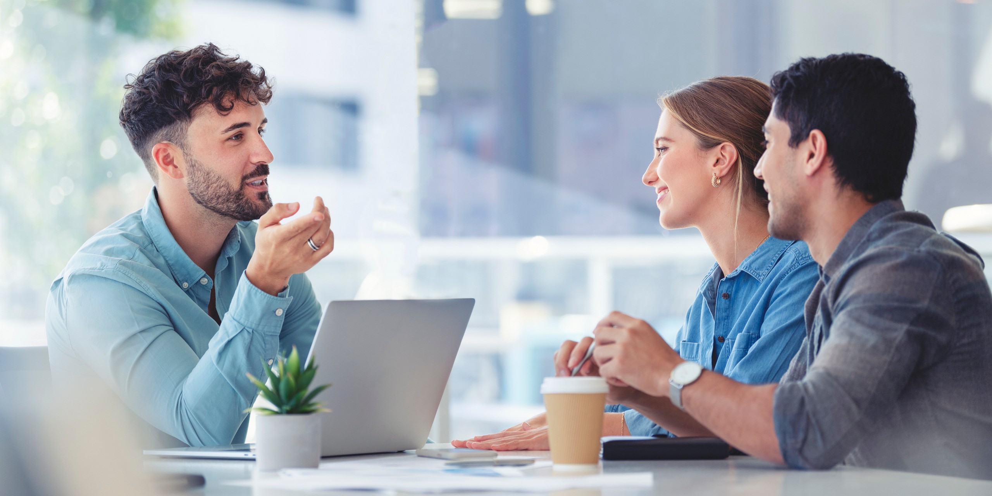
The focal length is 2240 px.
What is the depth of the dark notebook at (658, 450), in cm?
298.0
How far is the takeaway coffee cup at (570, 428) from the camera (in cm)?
285.4
